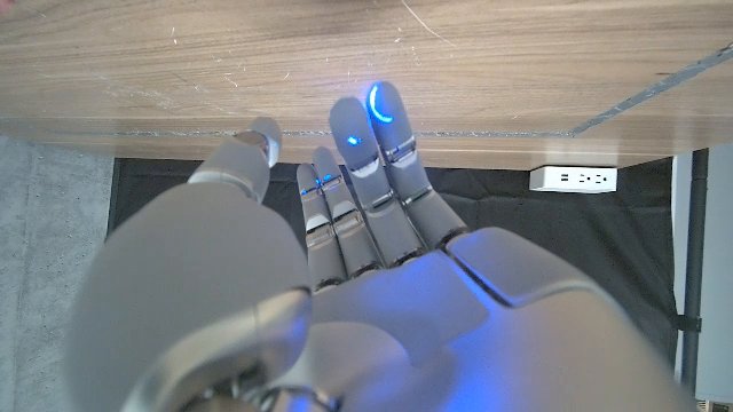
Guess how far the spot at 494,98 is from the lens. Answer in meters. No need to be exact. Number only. 0.28
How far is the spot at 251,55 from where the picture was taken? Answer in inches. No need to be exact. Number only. 9
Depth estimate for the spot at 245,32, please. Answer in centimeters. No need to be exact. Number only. 21
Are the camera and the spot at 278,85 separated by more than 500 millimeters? no
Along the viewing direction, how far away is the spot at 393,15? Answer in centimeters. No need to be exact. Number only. 18
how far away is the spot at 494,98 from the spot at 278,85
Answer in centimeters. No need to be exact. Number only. 24
